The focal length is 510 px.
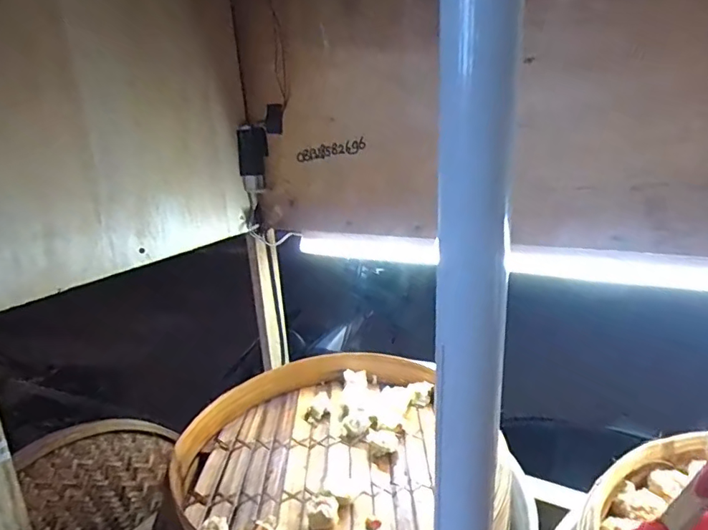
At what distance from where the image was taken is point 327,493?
21.91 inches

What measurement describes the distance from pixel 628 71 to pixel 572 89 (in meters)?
0.05

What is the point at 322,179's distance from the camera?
2.493 feet

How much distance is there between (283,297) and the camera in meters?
0.90

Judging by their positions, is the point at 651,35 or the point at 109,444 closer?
the point at 651,35

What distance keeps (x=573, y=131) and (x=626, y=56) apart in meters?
0.08

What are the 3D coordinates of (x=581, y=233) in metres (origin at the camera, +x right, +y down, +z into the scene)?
(0.260, -0.036, 0.579)

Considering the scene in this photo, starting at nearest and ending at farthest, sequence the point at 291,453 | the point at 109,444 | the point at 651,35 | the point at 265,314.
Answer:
the point at 651,35
the point at 291,453
the point at 109,444
the point at 265,314

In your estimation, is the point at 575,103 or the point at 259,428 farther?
the point at 259,428

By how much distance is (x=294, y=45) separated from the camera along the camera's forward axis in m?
0.71

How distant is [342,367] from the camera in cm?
77.6

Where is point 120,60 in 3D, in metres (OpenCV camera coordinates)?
(-0.275, -0.240, 0.594)

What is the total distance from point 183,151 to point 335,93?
227 mm

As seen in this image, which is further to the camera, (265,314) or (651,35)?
(265,314)

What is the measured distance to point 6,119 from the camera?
1.723ft

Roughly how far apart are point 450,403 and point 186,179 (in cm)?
59.2

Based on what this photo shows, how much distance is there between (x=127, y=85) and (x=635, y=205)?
1.955 feet

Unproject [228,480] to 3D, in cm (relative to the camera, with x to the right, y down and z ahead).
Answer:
(-15.1, 25.9, 60.6)

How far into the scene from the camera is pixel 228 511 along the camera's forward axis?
0.56 meters

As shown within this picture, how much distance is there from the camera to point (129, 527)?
72.4cm

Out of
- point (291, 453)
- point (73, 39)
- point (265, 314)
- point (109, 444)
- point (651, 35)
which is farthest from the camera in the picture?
point (265, 314)

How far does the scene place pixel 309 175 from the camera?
30.23 inches

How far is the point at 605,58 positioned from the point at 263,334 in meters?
0.65
